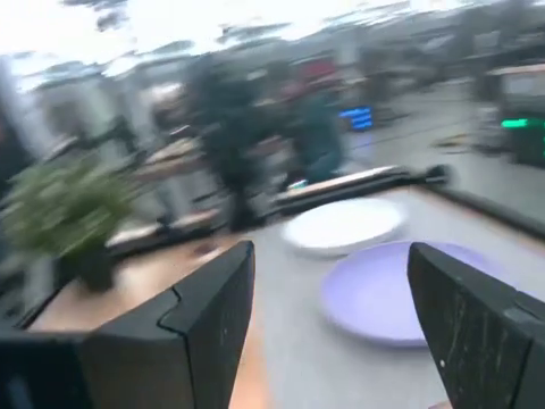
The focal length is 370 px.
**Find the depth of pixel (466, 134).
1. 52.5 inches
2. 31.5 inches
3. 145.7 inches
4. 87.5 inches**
3

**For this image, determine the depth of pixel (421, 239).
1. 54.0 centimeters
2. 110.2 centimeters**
1

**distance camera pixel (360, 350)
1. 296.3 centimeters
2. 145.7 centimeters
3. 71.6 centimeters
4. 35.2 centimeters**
4

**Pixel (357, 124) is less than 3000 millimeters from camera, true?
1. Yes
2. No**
2

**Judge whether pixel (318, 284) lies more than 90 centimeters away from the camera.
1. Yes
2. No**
2

